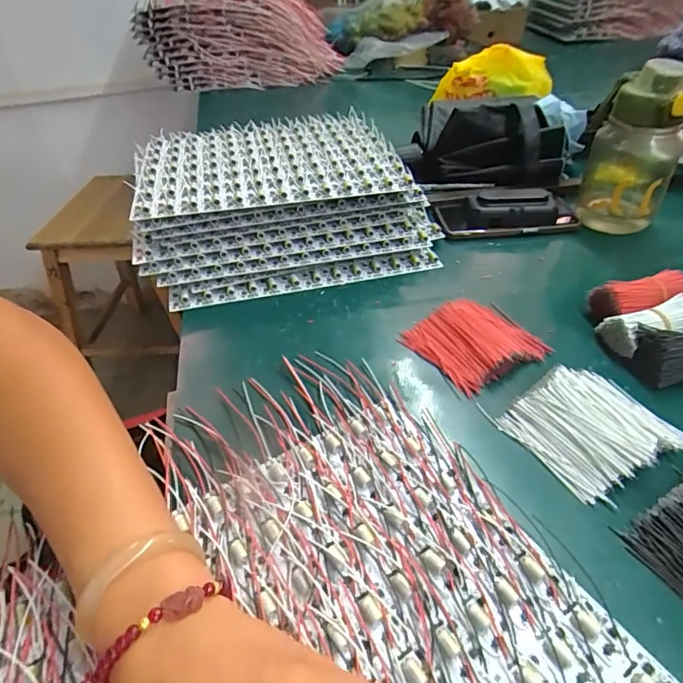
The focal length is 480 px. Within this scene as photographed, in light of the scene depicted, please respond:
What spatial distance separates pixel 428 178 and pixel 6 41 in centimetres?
116.0

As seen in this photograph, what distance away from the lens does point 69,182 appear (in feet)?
4.50

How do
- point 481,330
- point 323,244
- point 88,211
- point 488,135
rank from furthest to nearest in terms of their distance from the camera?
1. point 88,211
2. point 488,135
3. point 323,244
4. point 481,330

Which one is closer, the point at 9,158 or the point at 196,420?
the point at 196,420

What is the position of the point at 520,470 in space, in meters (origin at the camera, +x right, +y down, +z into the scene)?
(0.125, 0.090, 0.334)

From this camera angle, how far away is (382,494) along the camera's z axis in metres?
0.32

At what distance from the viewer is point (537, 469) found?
33.2cm

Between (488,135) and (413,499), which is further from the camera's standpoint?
(488,135)

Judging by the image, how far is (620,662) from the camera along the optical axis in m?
0.24

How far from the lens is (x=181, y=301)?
0.48 m

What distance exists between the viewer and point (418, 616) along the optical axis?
0.860 feet

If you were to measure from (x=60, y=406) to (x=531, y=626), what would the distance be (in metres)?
0.29

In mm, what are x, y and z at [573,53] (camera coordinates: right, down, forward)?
(532, -661, 1102)

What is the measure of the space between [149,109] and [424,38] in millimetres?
662

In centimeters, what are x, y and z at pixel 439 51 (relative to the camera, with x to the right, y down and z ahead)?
(21.9, -65.0, 107.4)

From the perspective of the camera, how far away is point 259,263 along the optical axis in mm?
499

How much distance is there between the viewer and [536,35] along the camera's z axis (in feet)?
3.41

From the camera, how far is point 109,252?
1.03 m

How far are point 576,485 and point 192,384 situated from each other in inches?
12.09

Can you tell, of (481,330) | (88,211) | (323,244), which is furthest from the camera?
(88,211)

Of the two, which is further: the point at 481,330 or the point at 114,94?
the point at 114,94

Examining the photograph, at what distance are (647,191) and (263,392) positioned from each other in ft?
1.56

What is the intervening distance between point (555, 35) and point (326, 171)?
82.4 cm
